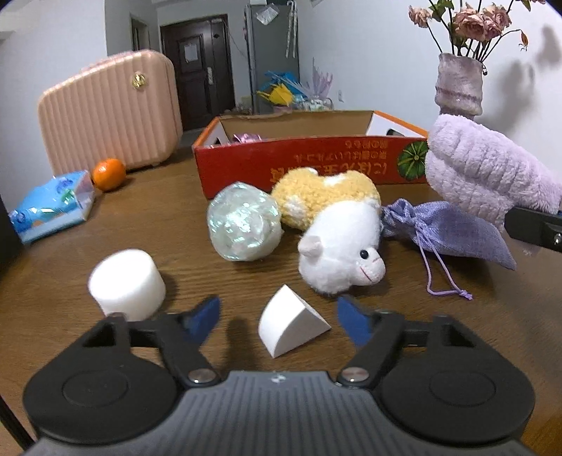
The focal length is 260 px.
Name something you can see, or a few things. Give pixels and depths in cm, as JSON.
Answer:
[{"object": "foam wedge", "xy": [290, 324], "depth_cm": 13.9}, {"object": "pouch", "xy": [453, 232], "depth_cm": 19.0}, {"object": "plush", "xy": [488, 172], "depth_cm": 10.9}]

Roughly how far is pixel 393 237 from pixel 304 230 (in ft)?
0.292

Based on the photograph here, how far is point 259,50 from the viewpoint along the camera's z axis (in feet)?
7.865

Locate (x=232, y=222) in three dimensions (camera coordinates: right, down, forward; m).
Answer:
(-0.035, -0.009, 0.194)

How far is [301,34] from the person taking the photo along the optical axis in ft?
7.312

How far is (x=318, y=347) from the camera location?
0.155 metres

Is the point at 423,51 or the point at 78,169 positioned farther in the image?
the point at 423,51

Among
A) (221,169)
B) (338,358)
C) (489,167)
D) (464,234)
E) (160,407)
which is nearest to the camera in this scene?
(160,407)

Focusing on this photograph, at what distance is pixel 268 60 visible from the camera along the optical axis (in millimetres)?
2487

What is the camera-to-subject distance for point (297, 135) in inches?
20.09

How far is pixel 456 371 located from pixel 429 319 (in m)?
0.129

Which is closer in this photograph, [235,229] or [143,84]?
[235,229]

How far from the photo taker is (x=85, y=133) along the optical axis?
38.5 centimetres

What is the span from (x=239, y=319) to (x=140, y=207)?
252 millimetres

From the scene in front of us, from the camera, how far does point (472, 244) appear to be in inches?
6.91

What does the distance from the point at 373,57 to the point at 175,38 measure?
400.4cm

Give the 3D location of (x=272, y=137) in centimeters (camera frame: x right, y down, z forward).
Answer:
(-1.5, -19.7, 50.8)

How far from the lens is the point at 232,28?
3459 mm
